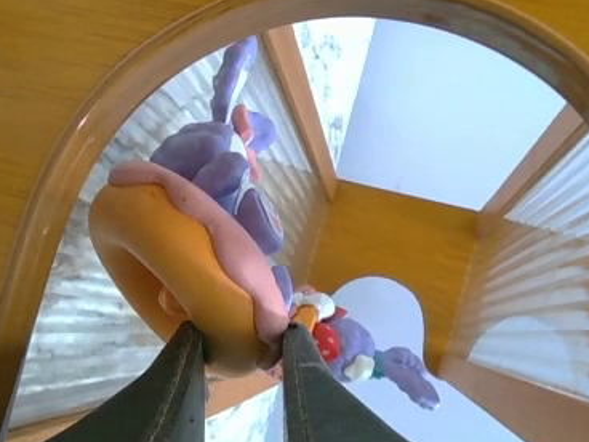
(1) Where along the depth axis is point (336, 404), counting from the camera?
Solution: 95mm
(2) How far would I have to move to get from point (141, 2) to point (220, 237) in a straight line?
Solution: 54mm
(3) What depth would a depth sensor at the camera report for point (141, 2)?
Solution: 97mm
